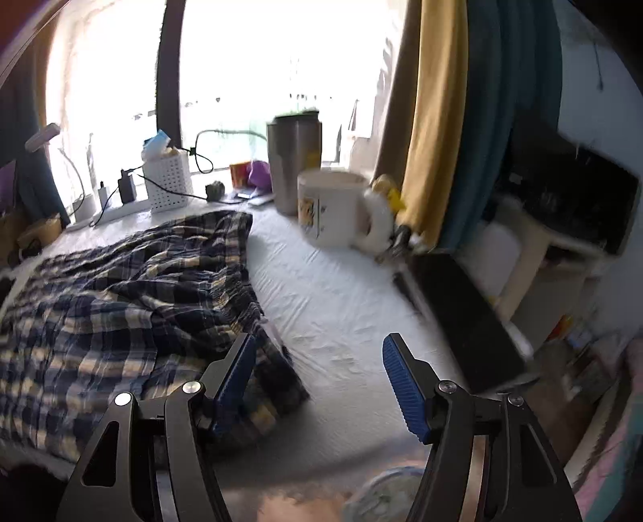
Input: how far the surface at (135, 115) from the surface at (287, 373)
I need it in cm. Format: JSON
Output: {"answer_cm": 234.6}
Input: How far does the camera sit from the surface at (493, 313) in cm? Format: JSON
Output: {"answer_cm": 18.3}
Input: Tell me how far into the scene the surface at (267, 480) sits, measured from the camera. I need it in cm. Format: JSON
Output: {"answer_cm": 10.1}
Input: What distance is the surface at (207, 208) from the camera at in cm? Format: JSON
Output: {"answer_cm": 43.9}
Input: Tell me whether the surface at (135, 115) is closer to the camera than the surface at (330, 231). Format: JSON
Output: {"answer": false}
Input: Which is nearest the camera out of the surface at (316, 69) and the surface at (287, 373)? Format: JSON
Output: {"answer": "surface at (287, 373)"}
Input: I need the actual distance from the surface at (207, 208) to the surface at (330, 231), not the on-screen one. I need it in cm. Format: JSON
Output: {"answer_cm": 28.7}
